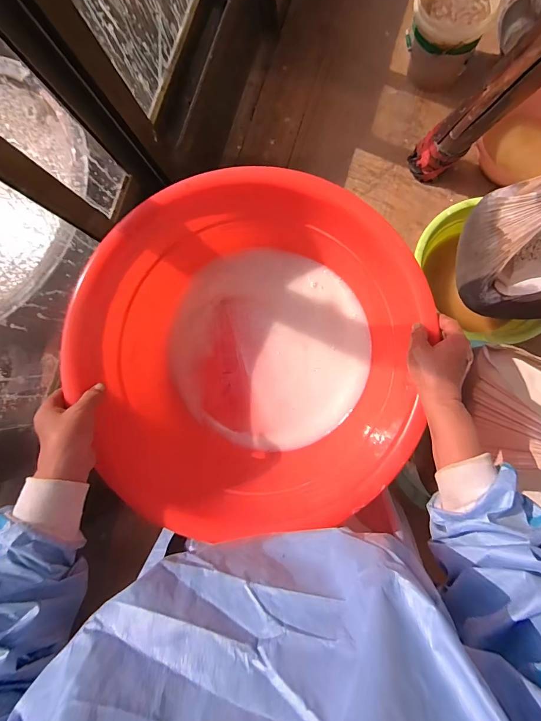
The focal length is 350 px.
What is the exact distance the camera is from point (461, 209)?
0.991m

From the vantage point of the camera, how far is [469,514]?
1.029ft

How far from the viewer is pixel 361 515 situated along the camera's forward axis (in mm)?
491

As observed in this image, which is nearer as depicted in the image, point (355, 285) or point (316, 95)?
point (355, 285)

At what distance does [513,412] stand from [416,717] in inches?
19.39

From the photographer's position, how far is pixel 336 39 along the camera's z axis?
1.334 m

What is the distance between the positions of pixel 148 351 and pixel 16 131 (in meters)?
1.136

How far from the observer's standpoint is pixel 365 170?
1263mm

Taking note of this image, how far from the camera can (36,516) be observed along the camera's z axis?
0.355 m

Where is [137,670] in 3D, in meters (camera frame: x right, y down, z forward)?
(-0.070, 0.164, 0.211)

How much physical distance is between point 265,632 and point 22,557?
0.239 metres

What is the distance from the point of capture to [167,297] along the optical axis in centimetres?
56.6

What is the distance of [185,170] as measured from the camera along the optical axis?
1.009 m

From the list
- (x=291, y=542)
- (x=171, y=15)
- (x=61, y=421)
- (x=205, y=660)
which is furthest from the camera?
(x=171, y=15)

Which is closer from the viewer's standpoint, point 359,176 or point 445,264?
point 445,264

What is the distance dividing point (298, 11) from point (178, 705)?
1.988m

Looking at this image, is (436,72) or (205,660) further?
(436,72)

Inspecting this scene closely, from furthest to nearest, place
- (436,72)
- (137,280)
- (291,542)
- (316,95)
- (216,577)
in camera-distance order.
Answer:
(316,95), (436,72), (137,280), (291,542), (216,577)

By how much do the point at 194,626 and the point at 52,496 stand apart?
0.211 metres

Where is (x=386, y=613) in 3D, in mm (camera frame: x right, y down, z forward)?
(63, 133, 196)

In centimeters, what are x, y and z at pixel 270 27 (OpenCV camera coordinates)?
(0.2, -131.9, 126.7)

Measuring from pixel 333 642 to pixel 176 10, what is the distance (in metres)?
1.287

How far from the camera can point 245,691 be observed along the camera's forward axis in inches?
8.01
